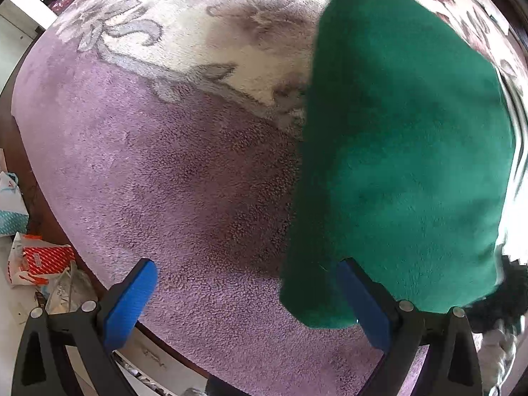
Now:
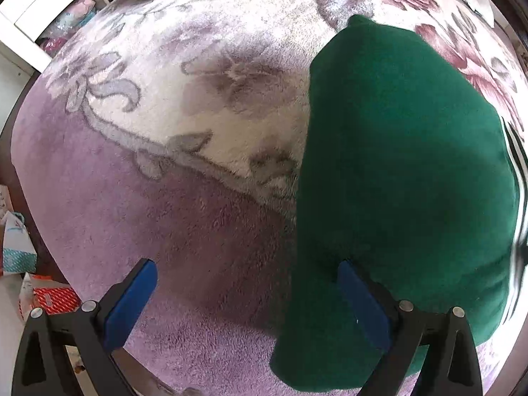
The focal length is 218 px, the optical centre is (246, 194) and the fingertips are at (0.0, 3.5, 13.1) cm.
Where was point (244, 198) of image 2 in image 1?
[266, 124]
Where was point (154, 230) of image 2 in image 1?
[167, 152]
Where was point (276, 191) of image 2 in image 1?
[298, 120]
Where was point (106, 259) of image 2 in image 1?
[108, 187]
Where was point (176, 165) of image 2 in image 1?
[196, 90]
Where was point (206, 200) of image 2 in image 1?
[226, 122]
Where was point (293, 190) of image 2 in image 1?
[306, 125]
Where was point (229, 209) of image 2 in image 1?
[250, 132]
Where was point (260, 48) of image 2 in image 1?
[286, 2]
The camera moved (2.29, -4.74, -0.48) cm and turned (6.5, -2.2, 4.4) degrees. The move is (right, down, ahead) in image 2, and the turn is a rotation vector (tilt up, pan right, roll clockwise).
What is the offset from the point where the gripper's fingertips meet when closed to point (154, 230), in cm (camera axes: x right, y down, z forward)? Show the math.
Same point in image 1: (167, 152)
Lens distortion: too large to triangulate
Depth by eye ≈ 20.3 cm
Right of the camera ≈ -9.3 cm
Down from the camera ≈ 3.5 cm
Offset = (right, down, depth) - fingertips = (-9.3, 3.5, 20.3) - (0.0, 3.5, 13.1) = (-9.3, 0.0, 7.2) cm
Would the fingertips close on that exact spot? no
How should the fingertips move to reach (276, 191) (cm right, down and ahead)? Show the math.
Same point in image 1: (298, 120)
Lens distortion: too large to triangulate
Depth by eye ≈ 19.7 cm
Right of the camera = (x - centre x) · depth / focal length = (276 - 246) · 19.7 / 218 = 2.7 cm
Down from the camera = (y - centre y) · depth / focal length = (191 - 194) · 19.7 / 218 = -0.3 cm
Offset = (right, down, depth) - fingertips = (2.7, -0.3, 19.7) - (0.0, 3.5, 13.1) = (2.7, -3.8, 6.6) cm
Would the fingertips close on that exact spot? no
